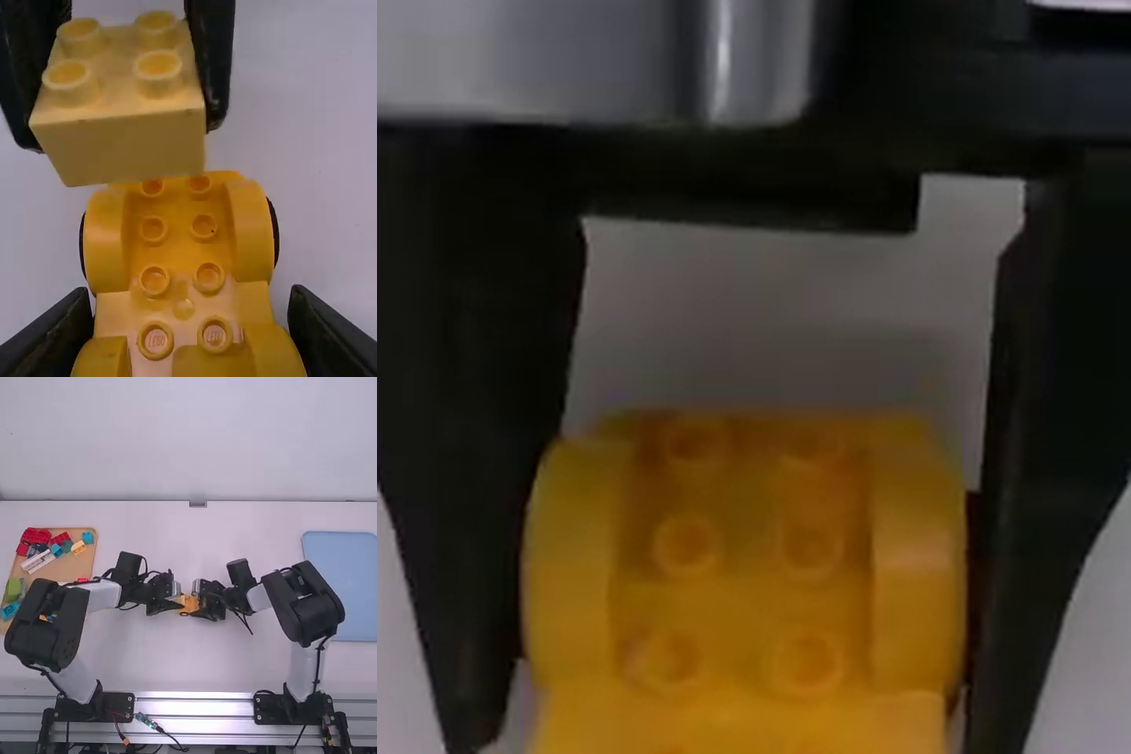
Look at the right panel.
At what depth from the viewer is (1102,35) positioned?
118 mm

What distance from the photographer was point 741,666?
0.400 ft

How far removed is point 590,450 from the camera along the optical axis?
129 mm

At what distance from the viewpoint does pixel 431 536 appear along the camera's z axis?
136 mm

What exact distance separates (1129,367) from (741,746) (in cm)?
5.5

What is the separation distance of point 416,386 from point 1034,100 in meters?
0.07

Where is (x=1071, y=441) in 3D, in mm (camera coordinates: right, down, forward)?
(33, 7, 127)

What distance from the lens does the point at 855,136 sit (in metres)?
0.12

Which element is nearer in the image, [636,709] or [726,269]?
[636,709]

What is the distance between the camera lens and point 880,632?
121 mm

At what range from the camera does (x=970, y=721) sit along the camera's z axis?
0.14 m

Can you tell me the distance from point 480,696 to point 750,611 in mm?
43

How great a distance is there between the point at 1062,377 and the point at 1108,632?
6.3 cm

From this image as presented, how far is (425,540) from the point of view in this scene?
136 millimetres

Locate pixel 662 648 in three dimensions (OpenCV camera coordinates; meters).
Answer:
(-0.010, 0.028, 0.122)

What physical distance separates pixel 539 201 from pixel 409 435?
3.5 cm

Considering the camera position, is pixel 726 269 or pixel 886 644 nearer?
pixel 886 644

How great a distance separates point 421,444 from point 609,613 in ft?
0.10

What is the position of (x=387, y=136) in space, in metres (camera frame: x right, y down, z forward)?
(-0.037, -0.024, 0.124)

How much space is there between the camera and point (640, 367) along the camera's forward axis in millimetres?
201
